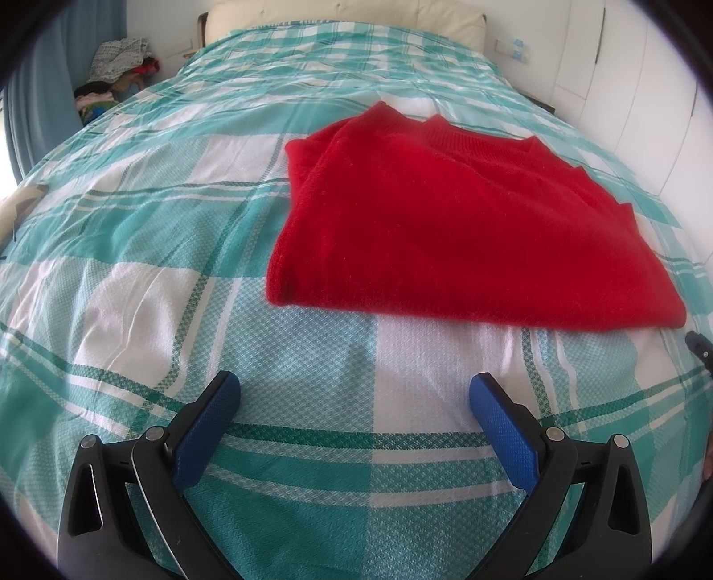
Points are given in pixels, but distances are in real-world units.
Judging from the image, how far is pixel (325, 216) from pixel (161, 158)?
22.7 centimeters
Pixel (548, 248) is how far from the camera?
13.1 centimeters
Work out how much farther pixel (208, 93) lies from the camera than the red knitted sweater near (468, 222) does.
25.3 centimeters
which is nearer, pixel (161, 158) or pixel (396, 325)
pixel (396, 325)
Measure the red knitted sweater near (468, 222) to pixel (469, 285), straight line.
3.9 centimeters
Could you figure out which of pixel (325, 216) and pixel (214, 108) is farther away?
pixel (214, 108)
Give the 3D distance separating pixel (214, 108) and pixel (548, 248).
44.0 centimeters
